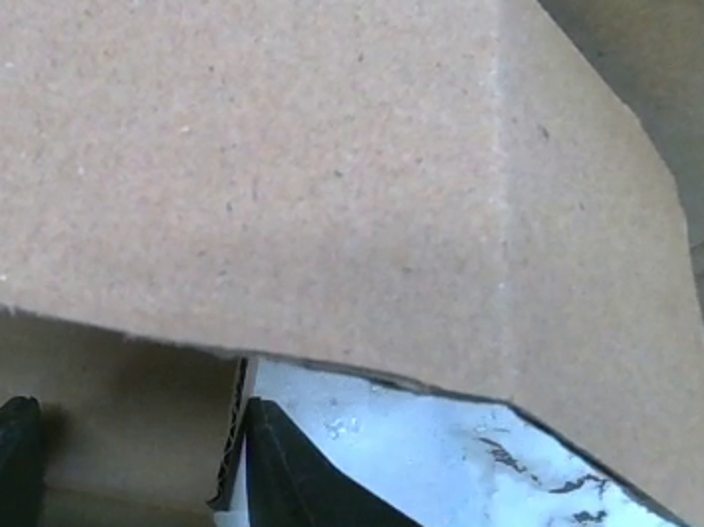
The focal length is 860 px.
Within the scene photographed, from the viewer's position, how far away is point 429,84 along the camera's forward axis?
73mm

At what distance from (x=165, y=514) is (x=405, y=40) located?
103 mm

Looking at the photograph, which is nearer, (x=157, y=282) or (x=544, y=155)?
(x=157, y=282)

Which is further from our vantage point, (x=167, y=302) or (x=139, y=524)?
(x=139, y=524)

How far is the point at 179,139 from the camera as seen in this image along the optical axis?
64 millimetres

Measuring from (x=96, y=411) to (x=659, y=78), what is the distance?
0.102 m

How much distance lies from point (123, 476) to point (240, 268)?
9.9 cm

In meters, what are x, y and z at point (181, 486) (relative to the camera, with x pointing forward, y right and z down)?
(0.149, -0.030, 0.040)

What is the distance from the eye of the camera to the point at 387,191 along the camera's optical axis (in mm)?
67

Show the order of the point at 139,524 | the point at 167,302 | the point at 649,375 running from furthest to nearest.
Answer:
the point at 139,524 > the point at 649,375 > the point at 167,302

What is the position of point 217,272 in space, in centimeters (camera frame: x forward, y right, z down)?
(5.9, -0.9, 0.1)

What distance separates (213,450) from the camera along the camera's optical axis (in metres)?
0.153

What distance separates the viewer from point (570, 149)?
0.269 ft

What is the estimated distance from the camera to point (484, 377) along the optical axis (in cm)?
6.3

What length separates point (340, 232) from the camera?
64mm

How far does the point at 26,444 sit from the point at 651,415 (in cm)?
8.4

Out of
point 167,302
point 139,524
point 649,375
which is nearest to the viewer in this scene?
point 167,302

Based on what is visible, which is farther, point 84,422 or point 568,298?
point 84,422

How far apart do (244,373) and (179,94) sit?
98mm

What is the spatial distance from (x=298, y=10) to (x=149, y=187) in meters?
0.022

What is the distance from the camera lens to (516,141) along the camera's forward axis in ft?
0.248

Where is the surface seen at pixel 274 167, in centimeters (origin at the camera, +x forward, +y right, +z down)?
(6.5, -0.6, -0.7)

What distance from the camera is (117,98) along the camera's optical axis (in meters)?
0.064
